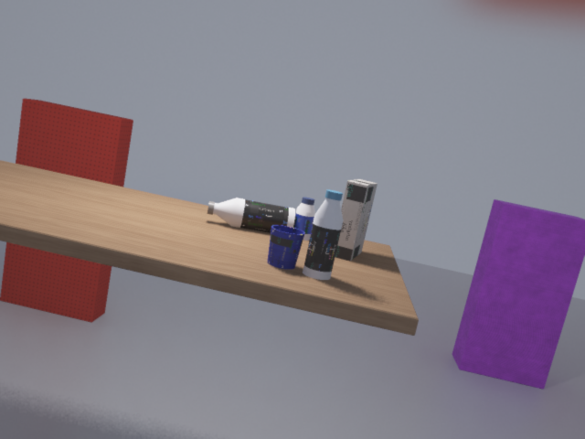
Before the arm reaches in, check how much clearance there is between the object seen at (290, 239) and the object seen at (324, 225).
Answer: roughly 1.3 centimeters
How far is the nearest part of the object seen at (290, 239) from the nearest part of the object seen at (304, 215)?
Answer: roughly 23.4 centimeters
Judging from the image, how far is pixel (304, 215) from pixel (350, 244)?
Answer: roughly 16.1 centimeters
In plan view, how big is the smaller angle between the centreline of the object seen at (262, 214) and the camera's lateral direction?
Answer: roughly 7°
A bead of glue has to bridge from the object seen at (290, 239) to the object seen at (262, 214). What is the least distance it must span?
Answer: roughly 21.1 centimeters
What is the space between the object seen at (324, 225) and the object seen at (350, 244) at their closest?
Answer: roughly 15.3 centimeters
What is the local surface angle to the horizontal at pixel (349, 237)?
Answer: roughly 89°
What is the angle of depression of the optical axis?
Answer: roughly 10°
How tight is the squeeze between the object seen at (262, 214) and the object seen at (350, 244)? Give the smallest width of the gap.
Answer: roughly 11.4 centimeters
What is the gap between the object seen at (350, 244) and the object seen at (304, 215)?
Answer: roughly 8.2 centimeters
